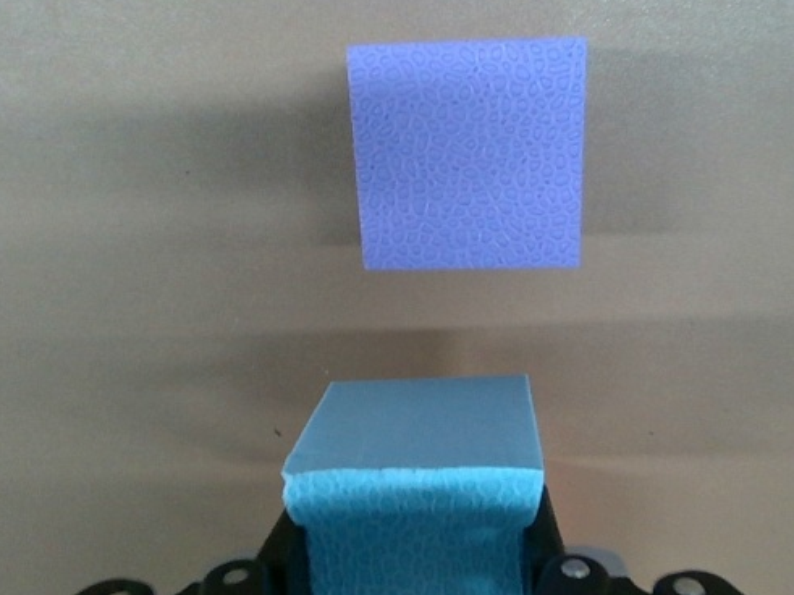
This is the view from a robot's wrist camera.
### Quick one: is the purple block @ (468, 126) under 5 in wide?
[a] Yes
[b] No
[a] Yes

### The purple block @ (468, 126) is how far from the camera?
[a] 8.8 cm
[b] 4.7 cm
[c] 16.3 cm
[c] 16.3 cm

